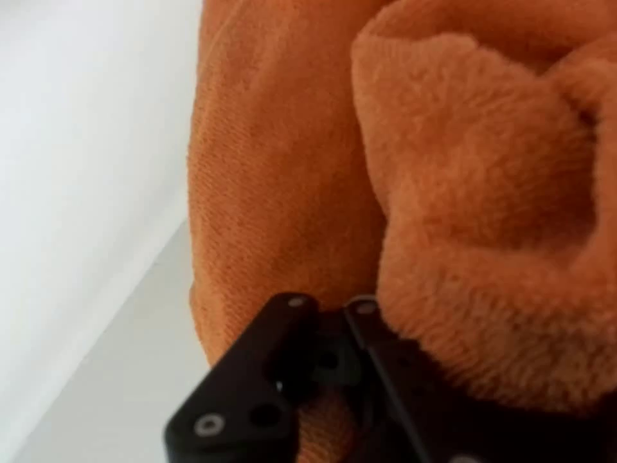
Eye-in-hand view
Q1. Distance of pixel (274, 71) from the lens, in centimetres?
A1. 14.9 cm

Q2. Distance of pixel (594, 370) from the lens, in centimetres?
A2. 8.1 cm

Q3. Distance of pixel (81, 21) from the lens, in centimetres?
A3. 41.4 cm

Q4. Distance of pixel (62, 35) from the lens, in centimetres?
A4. 40.7 cm

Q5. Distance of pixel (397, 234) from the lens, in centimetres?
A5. 10.5 cm

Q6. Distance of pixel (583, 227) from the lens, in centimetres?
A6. 9.0 cm

